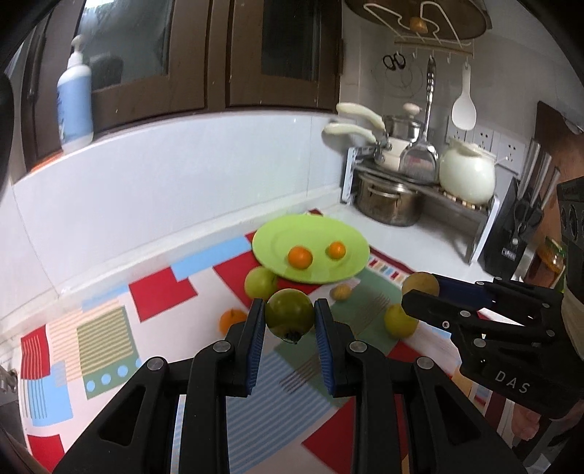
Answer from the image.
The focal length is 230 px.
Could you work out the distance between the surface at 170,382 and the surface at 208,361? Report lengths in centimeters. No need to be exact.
around 2 cm

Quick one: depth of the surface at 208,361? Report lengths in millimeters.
around 70 mm

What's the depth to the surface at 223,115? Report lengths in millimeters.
around 333 mm

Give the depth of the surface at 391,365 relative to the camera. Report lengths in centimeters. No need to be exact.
around 7 cm

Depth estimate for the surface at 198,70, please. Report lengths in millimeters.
around 292 mm

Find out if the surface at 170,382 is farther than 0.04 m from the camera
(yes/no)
yes

